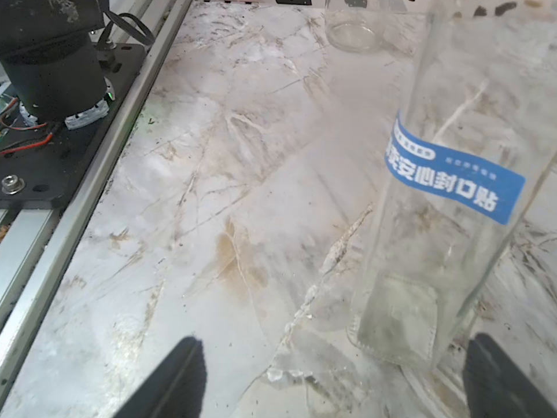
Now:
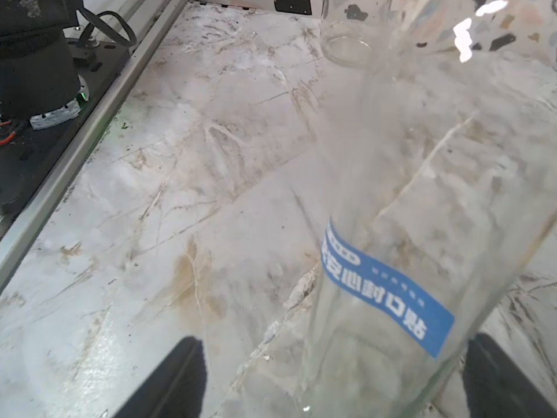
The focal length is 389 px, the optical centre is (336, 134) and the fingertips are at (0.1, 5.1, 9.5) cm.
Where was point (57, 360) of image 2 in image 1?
[123, 331]
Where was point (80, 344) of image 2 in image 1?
[141, 316]
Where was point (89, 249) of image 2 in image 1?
[136, 234]
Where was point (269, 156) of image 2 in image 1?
[289, 140]
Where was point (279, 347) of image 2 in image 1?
[320, 307]
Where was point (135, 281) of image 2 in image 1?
[182, 259]
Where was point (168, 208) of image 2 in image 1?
[202, 193]
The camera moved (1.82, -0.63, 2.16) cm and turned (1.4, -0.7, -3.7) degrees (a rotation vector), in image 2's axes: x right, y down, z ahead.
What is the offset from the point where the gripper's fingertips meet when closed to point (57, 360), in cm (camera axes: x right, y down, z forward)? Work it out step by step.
Match in image 1: (123, 331)
Lens distortion: small
Corrected for the turn = (123, 331) rotated by (-1.4, 0.7, 3.7) degrees = (114, 328)
Disparity in x = 114 - 57 = 57 px
Pixels from centre = 114 - 336 = -222 px
Depth = (focal length · move right - pixels from centre · move ahead) / disparity = (389 · 1.82 - (-222) · 2.16) / 57 = (707.98 - (-479.52)) / 57 = 1187.5 / 57 = 20.8 cm
Right of the camera ≈ -14.9 cm
Down from the camera ≈ 11.3 cm
From the fingertips = (right, down, depth) - fingertips = (-14.9, 11.3, 20.8) - (0.1, 5.1, 9.5) = (-15.0, 6.2, 11.3) cm
Is that point where the fingertips would close? no
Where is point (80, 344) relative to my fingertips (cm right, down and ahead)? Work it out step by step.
Match in image 1: (141, 316)
Lens distortion: small
Corrected for the turn = (141, 316) rotated by (-1.4, 0.7, 3.7) degrees = (133, 314)
Disparity in x = 133 - 80 = 53 px
Pixels from centre = 133 - 336 = -203 px
Depth = (focal length · move right - pixels from centre · move ahead) / disparity = (389 · 1.82 - (-203) · 2.16) / 53 = (707.98 - (-438.48)) / 53 = 1146.46 / 53 = 21.6 cm
Right of the camera ≈ -14.2 cm
Down from the camera ≈ 10.9 cm
From the fingertips = (right, down, depth) - fingertips = (-14.2, 10.9, 21.6) - (0.1, 5.1, 9.5) = (-14.3, 5.8, 12.1) cm
Is that point where the fingertips would close? no
